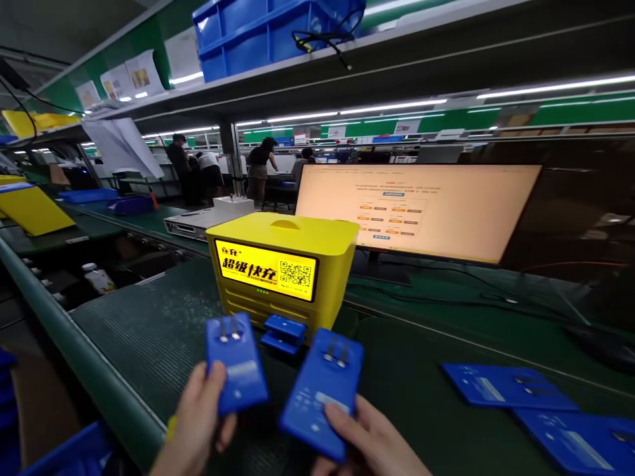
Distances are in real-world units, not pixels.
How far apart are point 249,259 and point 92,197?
241.1 cm

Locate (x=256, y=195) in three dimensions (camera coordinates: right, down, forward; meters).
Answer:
(-1.126, -1.033, 3.724)

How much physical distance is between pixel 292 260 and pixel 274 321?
0.568 feet

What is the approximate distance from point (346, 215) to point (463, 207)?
281 millimetres

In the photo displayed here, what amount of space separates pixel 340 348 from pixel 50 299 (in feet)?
2.497

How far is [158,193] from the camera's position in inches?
149.20

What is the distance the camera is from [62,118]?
1.033m

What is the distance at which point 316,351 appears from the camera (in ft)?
0.935

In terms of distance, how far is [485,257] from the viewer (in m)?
0.635

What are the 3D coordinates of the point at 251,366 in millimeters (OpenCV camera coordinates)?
(-85, 220, 258)

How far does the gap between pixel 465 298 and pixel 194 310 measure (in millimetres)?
669

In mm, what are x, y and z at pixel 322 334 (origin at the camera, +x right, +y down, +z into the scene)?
(5, 189, 316)

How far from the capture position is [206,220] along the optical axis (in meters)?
0.869

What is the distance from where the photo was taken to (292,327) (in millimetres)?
357

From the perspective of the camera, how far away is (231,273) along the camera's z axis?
0.360m

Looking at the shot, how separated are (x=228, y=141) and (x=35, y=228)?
1.148 metres

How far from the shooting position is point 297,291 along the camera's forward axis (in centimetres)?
32.7

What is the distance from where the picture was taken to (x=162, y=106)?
2.210 ft
